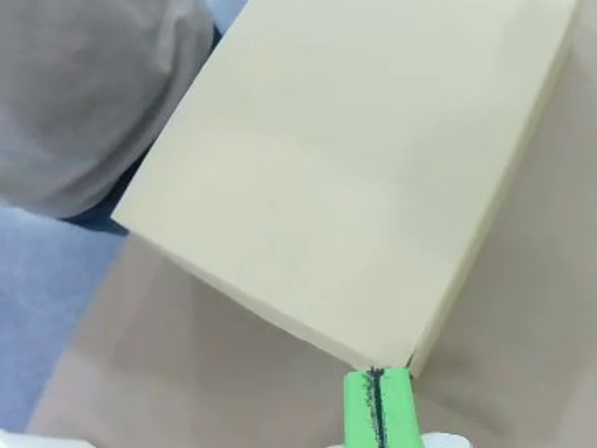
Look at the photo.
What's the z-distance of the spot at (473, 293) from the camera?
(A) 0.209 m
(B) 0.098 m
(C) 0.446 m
(C) 0.446 m
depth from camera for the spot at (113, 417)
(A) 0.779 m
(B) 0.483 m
(B) 0.483 m
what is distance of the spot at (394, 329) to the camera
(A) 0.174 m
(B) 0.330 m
(B) 0.330 m
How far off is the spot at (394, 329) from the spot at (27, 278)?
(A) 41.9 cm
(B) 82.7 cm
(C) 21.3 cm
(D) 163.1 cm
(D) 163.1 cm
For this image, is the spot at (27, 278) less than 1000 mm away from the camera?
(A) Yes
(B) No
(B) No
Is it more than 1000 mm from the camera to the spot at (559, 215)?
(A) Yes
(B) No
(B) No
